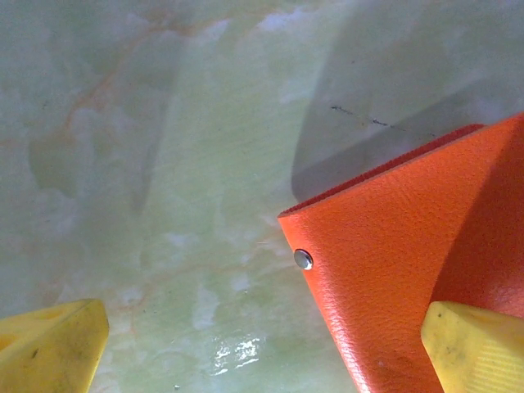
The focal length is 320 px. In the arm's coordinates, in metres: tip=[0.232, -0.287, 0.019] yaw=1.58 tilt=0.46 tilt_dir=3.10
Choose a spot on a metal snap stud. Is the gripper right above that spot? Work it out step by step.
Metal snap stud: pixel (303, 258)
Going straight down, the gripper lands at: (265, 287)
Error right in the picture ≈ 0.011 m
Error up in the picture ≈ 0.013 m
Picture right, in the arm's axes = (cos(yaw), sin(yaw)) = (cos(1.58), sin(1.58)) = (-0.009, 1.000)
Picture up, in the arm's axes = (-sin(yaw), cos(yaw)) = (-1.000, -0.009)
Move = error right * picture right + error up * picture up = 0.011 * (-0.009, 1.000) + 0.013 * (-1.000, -0.009) = (-0.013, 0.011) m
Target = tip + move = (0.232, -0.287) + (-0.013, 0.011) = (0.219, -0.276) m
Length of the move = sqrt((-0.013)^2 + 0.011^2) = 0.017 m
Lined up (within 0.02 m)? 0.017 < 0.02, so yes
